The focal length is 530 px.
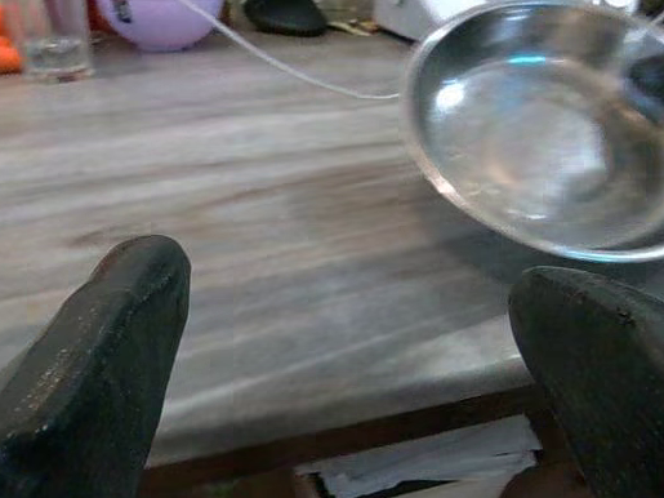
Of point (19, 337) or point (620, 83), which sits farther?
point (620, 83)

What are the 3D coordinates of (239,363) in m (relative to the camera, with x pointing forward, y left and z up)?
(0.180, 0.032, -0.039)

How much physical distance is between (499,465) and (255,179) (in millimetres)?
577

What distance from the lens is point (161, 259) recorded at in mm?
88

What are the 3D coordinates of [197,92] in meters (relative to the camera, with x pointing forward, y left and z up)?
(0.438, 0.114, 0.133)

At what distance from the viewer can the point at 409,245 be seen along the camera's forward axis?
246mm

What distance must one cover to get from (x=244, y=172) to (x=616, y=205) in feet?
0.65

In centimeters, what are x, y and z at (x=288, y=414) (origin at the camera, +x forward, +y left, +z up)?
(16.9, 1.4, -5.3)

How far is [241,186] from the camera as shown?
29.2 centimetres

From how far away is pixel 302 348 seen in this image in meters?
0.19

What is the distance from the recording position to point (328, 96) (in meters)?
0.44

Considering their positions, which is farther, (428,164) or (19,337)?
(428,164)

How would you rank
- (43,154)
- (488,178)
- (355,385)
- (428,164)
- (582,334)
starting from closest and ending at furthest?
(582,334) < (355,385) < (428,164) < (488,178) < (43,154)

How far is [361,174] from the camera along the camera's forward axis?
309 millimetres

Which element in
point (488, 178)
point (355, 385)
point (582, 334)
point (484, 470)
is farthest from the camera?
point (484, 470)

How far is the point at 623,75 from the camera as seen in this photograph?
27.5cm

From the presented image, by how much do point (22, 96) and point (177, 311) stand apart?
0.41 m

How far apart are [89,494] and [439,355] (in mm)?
142

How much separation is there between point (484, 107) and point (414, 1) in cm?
33.5

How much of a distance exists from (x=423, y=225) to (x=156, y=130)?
20.6 cm

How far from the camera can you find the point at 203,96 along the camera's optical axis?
42.8 cm

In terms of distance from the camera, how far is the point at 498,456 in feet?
2.27

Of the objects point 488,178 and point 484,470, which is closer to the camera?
point 488,178
